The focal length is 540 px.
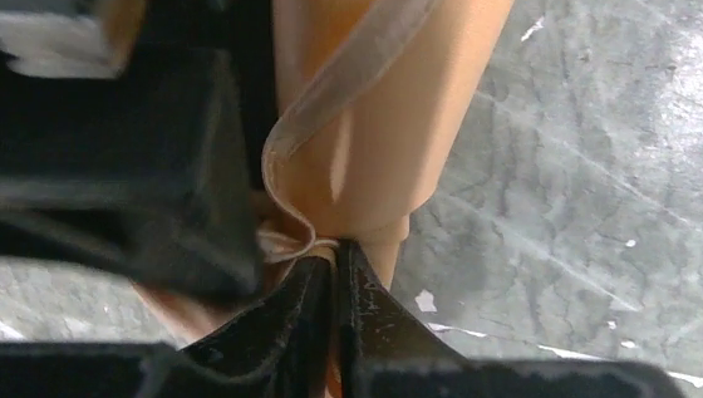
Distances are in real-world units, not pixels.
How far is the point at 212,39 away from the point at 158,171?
6.9 cm

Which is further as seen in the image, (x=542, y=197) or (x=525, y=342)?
(x=525, y=342)

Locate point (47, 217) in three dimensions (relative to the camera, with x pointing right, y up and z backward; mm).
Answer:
(-40, -2, -71)

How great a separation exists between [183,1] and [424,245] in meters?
0.092

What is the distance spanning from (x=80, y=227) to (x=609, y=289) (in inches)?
5.34

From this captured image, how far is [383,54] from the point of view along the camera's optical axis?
0.116m

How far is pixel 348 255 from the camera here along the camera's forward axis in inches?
4.99

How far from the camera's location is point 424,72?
4.62 inches

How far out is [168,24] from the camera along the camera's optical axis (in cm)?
10.9

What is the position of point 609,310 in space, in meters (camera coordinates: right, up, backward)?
(0.075, -0.032, -0.156)

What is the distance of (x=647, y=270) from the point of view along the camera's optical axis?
0.147 meters

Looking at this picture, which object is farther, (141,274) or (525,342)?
(525,342)

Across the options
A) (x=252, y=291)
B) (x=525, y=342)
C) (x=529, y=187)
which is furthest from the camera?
(x=525, y=342)

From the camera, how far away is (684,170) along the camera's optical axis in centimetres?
13.0

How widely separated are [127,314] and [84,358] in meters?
0.182

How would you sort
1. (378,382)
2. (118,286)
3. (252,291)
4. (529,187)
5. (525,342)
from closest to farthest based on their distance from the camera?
1. (378,382)
2. (252,291)
3. (529,187)
4. (525,342)
5. (118,286)

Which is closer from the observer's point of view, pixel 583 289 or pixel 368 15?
pixel 368 15

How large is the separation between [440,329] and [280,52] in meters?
0.101

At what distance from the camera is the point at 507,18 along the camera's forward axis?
0.398 feet

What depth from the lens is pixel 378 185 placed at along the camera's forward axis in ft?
0.431

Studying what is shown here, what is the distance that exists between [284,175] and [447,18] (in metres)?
0.052

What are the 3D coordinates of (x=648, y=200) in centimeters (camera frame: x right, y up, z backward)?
(7.6, 0.0, -13.6)

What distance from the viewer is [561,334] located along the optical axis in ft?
0.537
